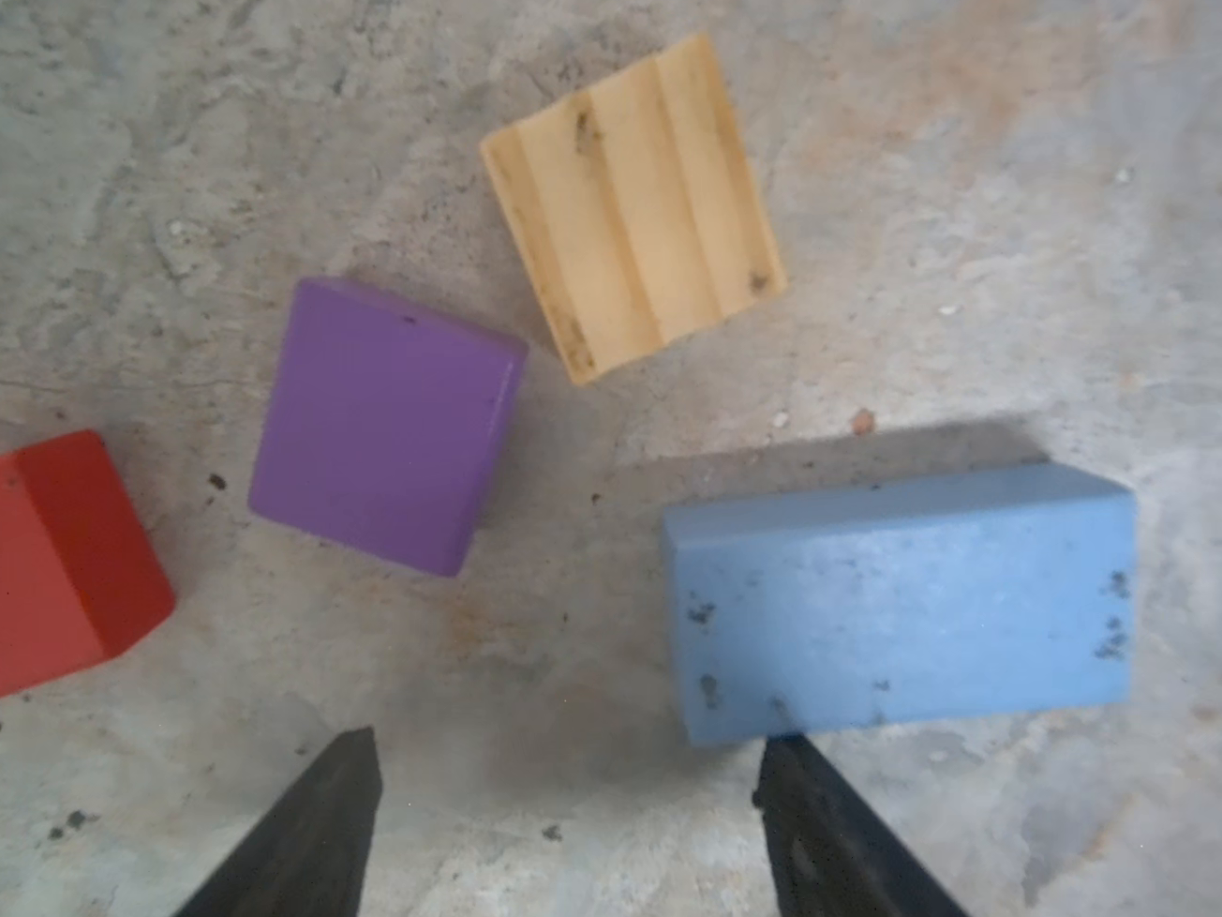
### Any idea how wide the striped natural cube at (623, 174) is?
About 2.9cm.

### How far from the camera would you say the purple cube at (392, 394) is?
About 7.9cm.

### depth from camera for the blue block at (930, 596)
About 8.3cm.

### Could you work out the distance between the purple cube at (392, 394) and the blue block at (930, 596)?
About 7.4cm.

